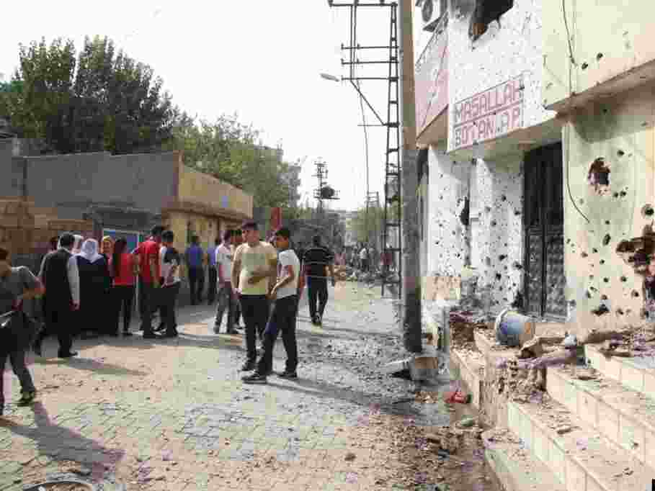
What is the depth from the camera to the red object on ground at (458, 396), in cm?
686.7
